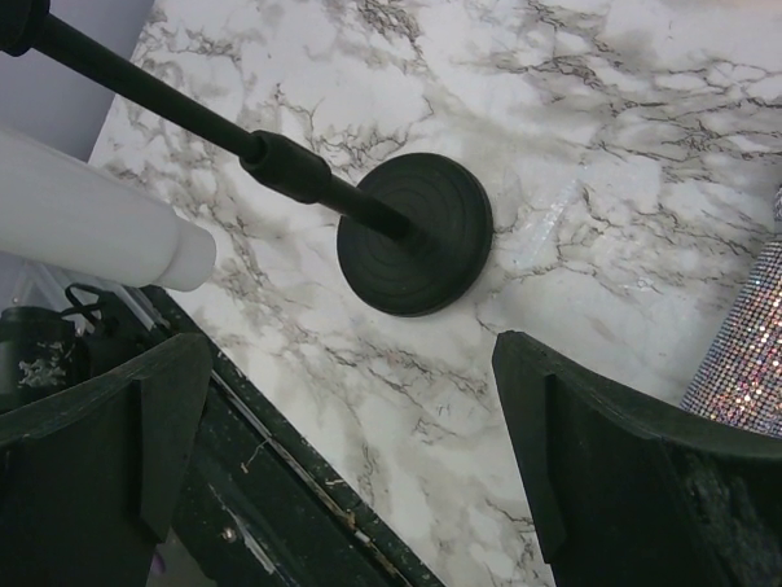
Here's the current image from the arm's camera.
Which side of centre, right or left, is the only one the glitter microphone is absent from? left
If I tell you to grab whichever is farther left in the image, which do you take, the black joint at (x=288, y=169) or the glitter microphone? the black joint
